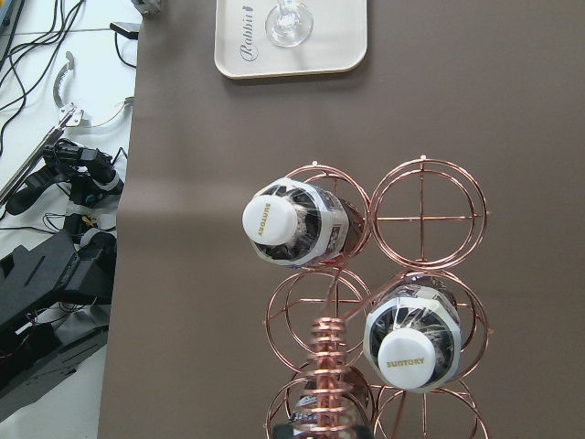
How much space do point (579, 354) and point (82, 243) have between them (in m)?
0.727

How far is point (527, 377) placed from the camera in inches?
20.15

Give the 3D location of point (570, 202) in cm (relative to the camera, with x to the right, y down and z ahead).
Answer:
(34.4, -2.4, 52.4)

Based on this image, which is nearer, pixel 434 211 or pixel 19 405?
pixel 434 211

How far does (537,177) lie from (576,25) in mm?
208

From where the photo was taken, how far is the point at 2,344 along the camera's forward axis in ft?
2.123

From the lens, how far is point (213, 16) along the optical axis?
643 millimetres

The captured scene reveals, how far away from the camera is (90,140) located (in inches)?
30.17

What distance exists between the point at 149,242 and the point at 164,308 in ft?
0.321

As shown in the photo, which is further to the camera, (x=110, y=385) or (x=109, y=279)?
(x=109, y=279)

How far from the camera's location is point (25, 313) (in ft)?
1.915

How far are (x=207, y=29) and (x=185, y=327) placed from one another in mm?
442

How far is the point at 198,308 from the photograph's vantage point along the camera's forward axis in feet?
1.958

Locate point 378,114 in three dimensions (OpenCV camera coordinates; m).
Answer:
(0.118, -0.147, 0.582)

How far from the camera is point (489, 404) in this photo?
51.7 centimetres

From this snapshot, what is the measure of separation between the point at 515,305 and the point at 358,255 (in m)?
0.199

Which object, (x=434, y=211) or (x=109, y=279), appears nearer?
(x=434, y=211)

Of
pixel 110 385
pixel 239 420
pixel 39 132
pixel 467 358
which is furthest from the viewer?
pixel 39 132

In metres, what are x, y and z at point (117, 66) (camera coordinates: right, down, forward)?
(-0.322, -0.286, 0.779)

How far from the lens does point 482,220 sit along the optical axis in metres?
0.543

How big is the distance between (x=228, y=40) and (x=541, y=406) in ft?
2.107

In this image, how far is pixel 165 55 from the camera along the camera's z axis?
0.651m

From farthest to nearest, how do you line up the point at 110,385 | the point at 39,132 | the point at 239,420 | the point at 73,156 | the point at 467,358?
the point at 39,132 → the point at 73,156 → the point at 110,385 → the point at 239,420 → the point at 467,358
